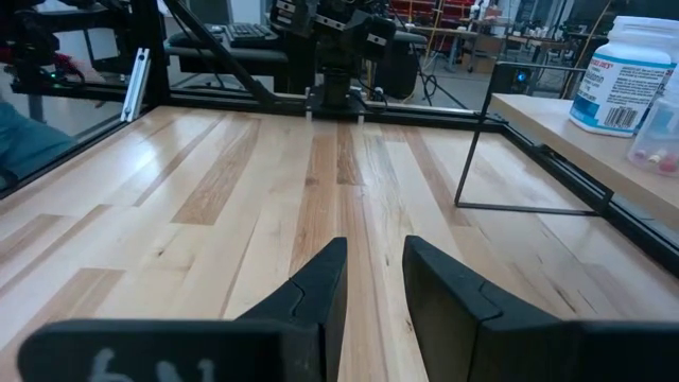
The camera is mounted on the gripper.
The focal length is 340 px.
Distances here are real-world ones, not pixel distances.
range point (10, 330) to point (377, 162) ... 0.415 m
point (289, 358) observed depth ... 0.039 m
distance from camera to point (10, 330) ... 0.226 m
